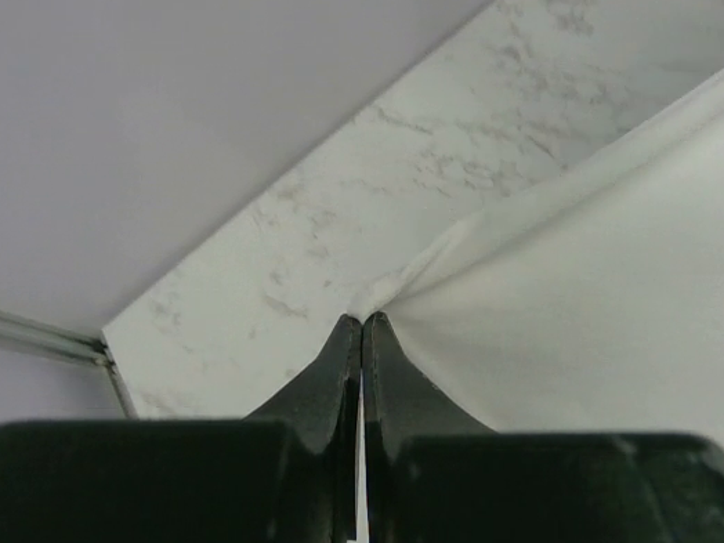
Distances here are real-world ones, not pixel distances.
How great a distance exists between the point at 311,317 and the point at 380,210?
0.154 meters

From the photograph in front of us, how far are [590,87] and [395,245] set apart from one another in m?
0.294

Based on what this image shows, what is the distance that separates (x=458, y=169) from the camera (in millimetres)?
647

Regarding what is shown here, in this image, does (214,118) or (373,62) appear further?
(373,62)

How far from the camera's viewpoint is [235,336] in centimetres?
67.3

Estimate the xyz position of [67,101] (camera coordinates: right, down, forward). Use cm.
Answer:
(-27.6, -15.9, 50.1)

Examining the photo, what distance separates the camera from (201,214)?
70.8 centimetres

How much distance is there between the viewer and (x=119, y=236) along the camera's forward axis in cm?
65.7

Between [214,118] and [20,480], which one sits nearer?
[20,480]

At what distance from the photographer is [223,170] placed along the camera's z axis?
2.206 feet

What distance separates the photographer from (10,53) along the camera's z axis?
44.5 centimetres

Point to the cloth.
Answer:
(637, 294)

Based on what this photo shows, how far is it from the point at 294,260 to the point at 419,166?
19.4 cm

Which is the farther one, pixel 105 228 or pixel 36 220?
pixel 105 228

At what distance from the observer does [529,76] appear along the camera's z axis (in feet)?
2.151

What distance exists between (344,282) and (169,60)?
30.4cm

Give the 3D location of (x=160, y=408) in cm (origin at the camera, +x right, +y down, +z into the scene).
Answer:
(-24.8, 16.9, 67.5)

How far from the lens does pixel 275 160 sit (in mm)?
712
